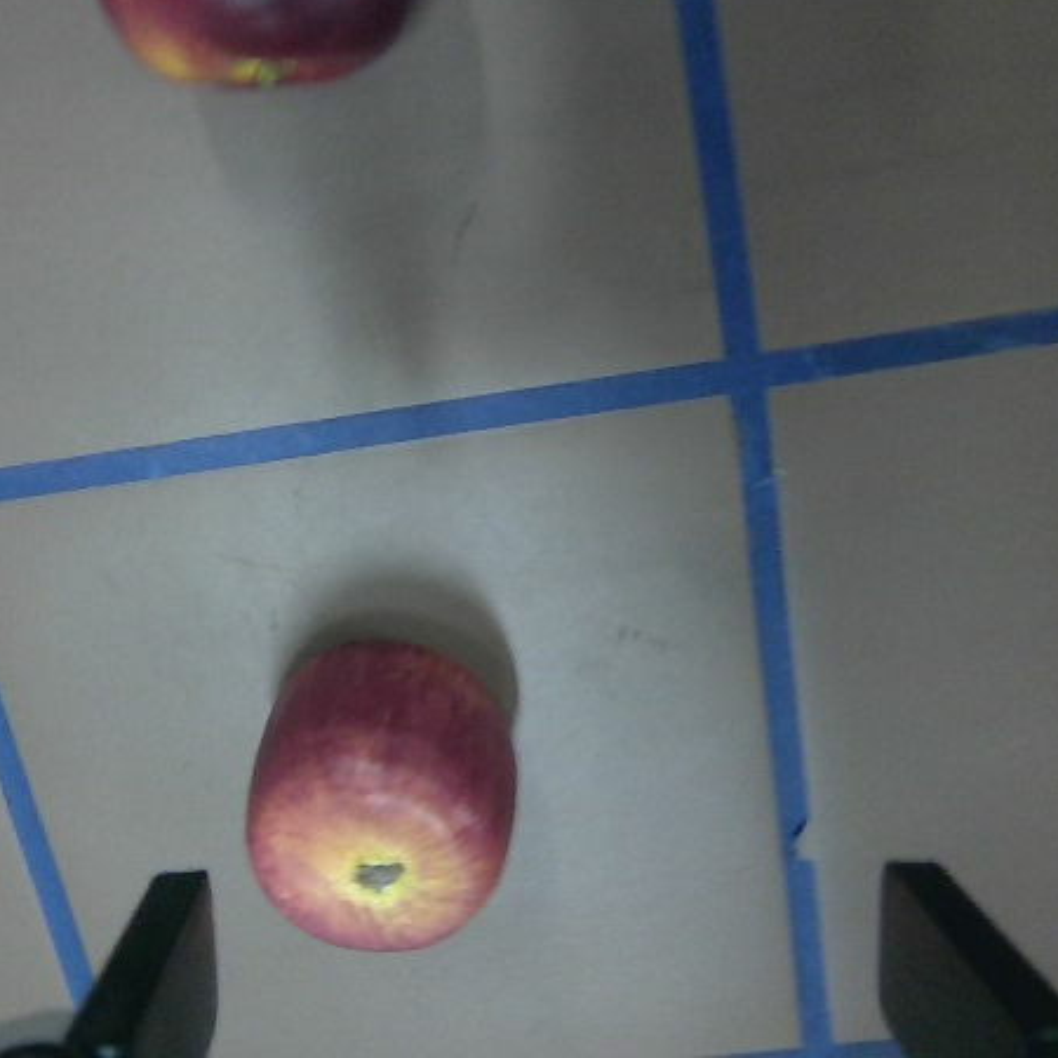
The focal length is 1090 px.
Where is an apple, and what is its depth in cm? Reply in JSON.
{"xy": [384, 781], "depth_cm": 27.1}
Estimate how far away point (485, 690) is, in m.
0.316
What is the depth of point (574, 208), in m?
0.289
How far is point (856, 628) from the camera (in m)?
0.321
